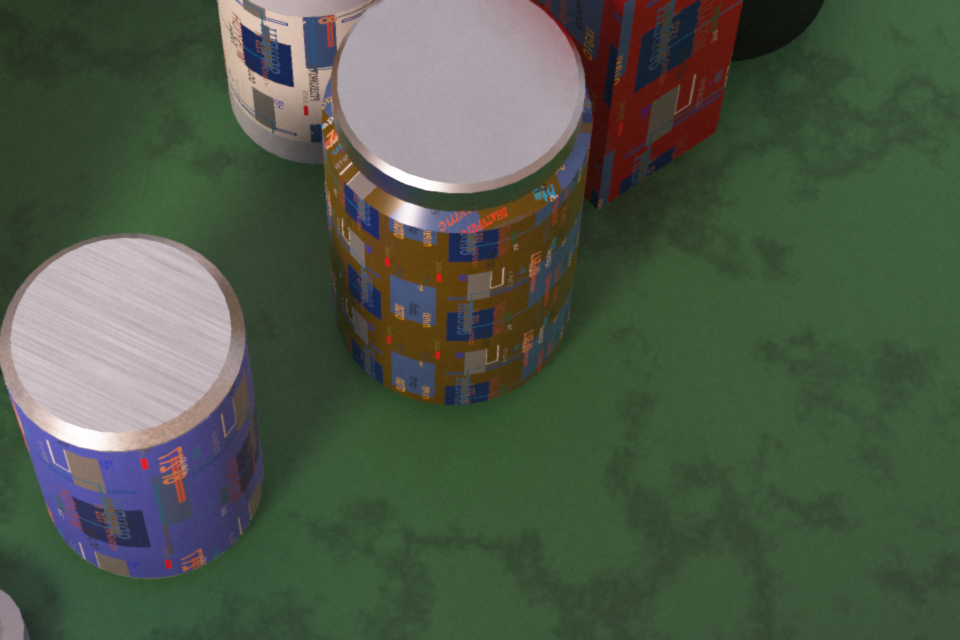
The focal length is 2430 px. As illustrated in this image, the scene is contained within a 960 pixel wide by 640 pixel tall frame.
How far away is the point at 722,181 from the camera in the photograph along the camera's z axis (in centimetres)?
88.9

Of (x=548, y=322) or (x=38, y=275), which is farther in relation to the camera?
(x=548, y=322)

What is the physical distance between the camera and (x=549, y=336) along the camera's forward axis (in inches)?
32.60

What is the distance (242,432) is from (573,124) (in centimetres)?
14.3

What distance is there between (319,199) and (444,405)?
9.4cm

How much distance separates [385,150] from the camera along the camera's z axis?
722 millimetres

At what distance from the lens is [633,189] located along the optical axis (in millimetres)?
887

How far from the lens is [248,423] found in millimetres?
767

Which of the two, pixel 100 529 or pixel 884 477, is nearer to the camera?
pixel 100 529

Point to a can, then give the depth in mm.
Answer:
(136, 403), 720 mm

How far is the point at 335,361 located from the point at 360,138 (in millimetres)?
146

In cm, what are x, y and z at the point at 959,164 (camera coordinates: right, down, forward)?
(17.6, -5.7, 89.5)

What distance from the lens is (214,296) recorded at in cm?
73.8

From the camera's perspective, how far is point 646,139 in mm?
861

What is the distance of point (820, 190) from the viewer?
88.9cm

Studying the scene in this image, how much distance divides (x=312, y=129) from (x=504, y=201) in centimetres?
15.8

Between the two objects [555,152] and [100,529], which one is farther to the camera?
[100,529]

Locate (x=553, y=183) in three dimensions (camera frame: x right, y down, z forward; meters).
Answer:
(0.022, -0.041, 0.738)
